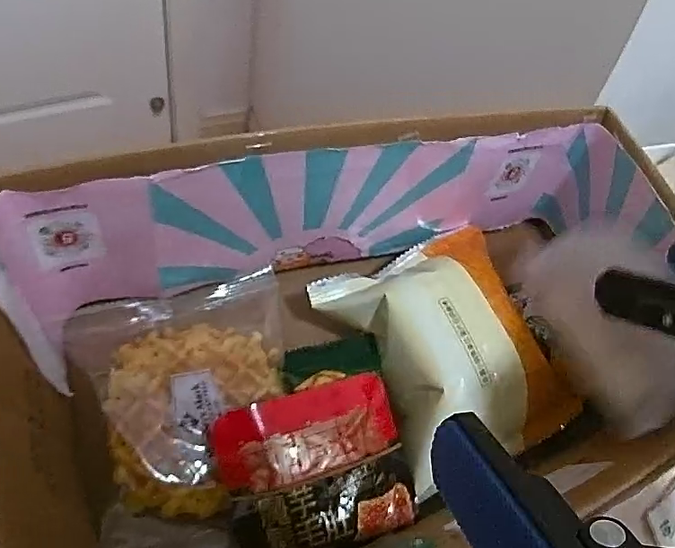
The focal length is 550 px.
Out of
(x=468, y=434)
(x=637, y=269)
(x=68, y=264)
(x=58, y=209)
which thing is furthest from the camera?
(x=637, y=269)

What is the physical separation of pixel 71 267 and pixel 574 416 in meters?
0.249

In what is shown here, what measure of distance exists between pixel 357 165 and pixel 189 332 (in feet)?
0.341

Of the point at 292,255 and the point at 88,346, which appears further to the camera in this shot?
the point at 292,255

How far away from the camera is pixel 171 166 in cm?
19.9

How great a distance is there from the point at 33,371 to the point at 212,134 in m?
1.222

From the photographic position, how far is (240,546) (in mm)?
208

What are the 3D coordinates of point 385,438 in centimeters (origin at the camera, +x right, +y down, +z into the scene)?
(2.2, 6.8, 22.4)

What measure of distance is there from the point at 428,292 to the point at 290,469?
97mm

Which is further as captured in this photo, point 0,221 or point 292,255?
point 292,255

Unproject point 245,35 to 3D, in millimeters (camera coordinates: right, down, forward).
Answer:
(-181, -517, 1109)

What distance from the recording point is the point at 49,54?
0.939 metres

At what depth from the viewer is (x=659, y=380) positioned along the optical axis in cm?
21.0

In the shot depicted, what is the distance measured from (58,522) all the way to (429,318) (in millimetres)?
168

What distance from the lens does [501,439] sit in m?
0.235

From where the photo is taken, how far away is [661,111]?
0.412m

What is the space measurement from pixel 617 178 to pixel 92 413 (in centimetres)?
29.1

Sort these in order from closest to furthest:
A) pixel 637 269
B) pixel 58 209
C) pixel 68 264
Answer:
pixel 58 209 < pixel 68 264 < pixel 637 269

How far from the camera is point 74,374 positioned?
8.82 inches

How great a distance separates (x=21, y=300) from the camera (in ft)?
0.606

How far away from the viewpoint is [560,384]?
0.251 meters

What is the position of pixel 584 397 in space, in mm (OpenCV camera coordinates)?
(124, 59, 248)

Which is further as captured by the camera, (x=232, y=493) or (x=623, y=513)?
(x=623, y=513)
